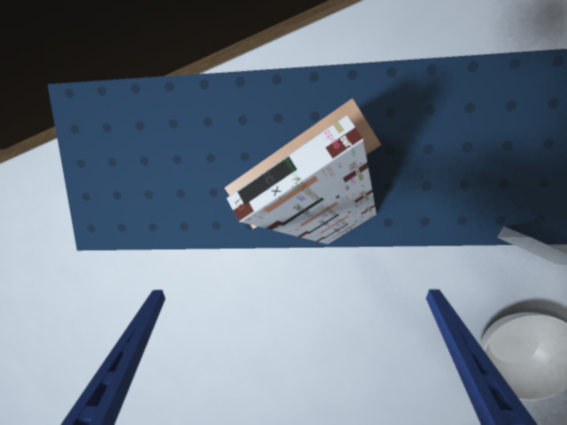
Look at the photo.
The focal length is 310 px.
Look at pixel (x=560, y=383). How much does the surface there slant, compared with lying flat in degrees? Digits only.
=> 74
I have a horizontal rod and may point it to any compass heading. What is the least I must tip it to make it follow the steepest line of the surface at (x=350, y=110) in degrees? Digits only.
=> 0
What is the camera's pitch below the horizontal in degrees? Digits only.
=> 78
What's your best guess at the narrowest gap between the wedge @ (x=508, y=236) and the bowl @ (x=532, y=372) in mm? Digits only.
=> 62
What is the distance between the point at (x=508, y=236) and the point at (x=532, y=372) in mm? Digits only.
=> 185
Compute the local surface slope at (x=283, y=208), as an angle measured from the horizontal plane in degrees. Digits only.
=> 67
